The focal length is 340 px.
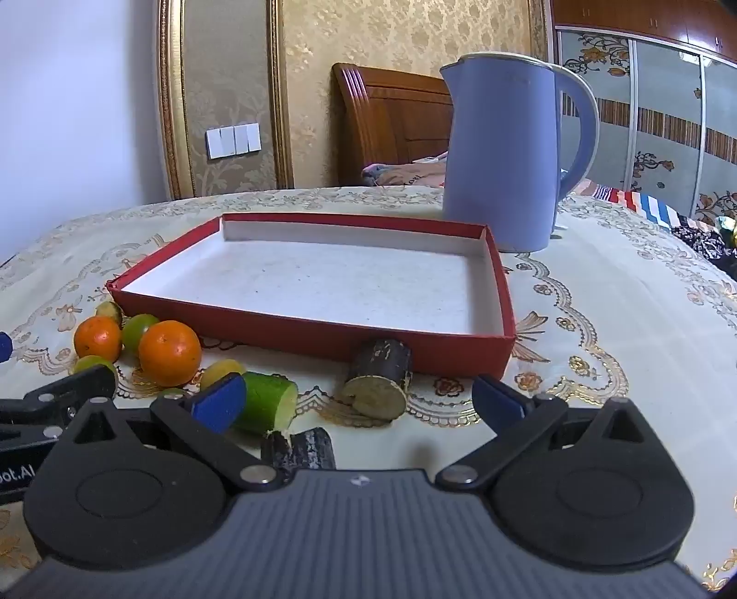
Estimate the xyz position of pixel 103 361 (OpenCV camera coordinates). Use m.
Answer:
(-0.170, 0.045, 0.177)

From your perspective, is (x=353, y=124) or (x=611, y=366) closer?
(x=611, y=366)

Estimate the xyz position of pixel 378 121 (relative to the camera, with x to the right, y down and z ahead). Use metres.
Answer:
(0.068, -0.648, 1.183)

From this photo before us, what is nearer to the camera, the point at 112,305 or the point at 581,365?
the point at 581,365

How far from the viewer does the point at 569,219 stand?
0.482m

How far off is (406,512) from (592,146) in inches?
18.09

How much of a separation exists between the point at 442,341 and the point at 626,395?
138mm

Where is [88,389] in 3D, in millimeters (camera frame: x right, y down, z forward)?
(-118, 42, 110)

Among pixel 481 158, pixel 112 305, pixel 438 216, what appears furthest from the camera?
pixel 438 216

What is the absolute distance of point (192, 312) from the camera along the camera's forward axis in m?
0.220

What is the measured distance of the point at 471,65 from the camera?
1.009ft

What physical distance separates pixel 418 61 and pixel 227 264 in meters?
1.502

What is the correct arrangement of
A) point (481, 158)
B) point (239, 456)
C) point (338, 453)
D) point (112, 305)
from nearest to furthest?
point (239, 456)
point (338, 453)
point (112, 305)
point (481, 158)

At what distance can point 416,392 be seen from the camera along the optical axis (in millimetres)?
195

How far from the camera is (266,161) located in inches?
40.39

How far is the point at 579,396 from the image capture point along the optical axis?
17.6cm

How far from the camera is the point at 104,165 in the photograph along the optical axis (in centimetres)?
74.1

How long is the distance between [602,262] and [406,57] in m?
1.395

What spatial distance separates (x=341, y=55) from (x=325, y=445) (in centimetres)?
135.2

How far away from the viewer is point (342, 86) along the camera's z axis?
42.47 inches

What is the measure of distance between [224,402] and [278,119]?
1.085 m

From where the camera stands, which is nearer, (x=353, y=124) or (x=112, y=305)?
(x=112, y=305)

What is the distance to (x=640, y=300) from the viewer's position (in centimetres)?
26.6
